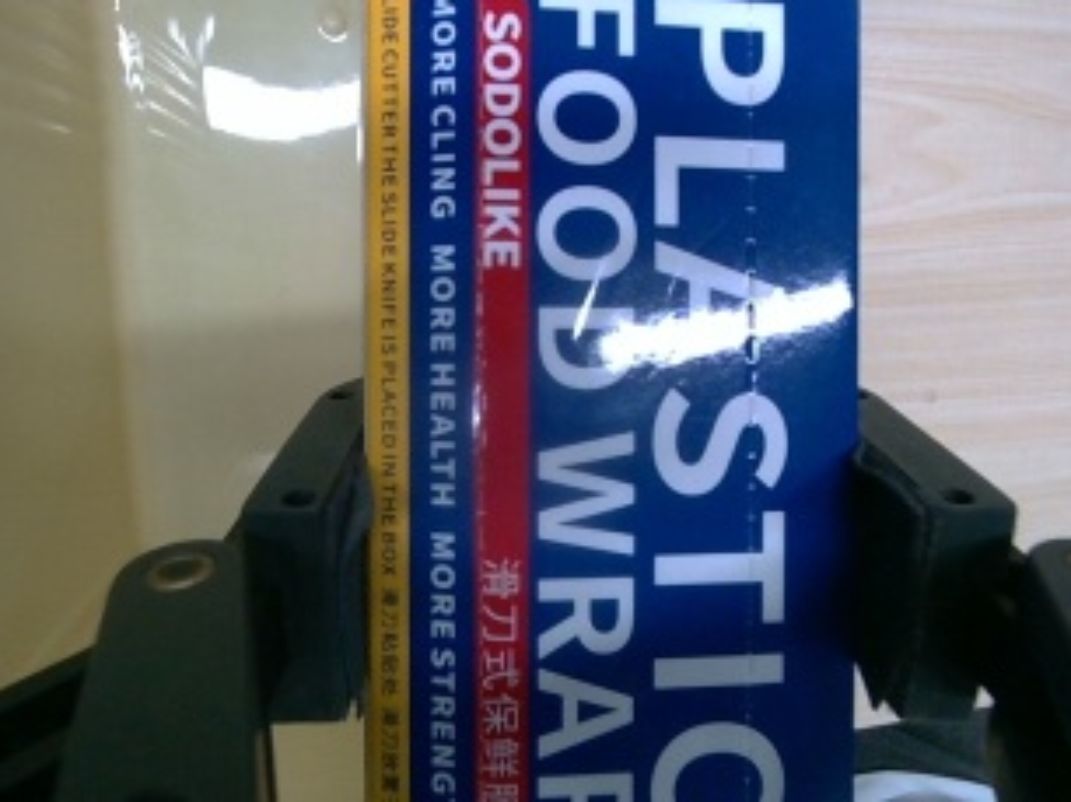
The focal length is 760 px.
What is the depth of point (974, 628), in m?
0.075
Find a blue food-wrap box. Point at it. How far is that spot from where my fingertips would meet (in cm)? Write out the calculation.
Where the fingertips would meet: at (579, 432), depth: about 11.4 cm
Blue food-wrap box: at (614, 103), depth: about 8.1 cm
Ahead = object depth - fingertip depth = 8.1 - 11.4 = -3.3 cm
Right of the fingertips: about 0.1 cm
Down from the fingertips: about -3.7 cm
Distance = sqrt(ahead^2 + right^2 + down^2) = sqrt((-3.3)^2 + 0.1^2 + (-3.7)^2) = 5.0 cm
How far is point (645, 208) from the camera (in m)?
0.082
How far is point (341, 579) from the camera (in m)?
0.073
